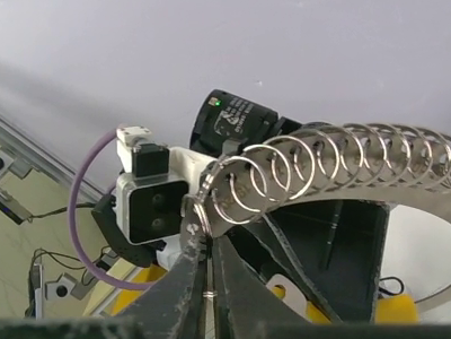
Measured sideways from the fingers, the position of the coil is 7.6 cm right.
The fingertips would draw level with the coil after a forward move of 2.5 cm.
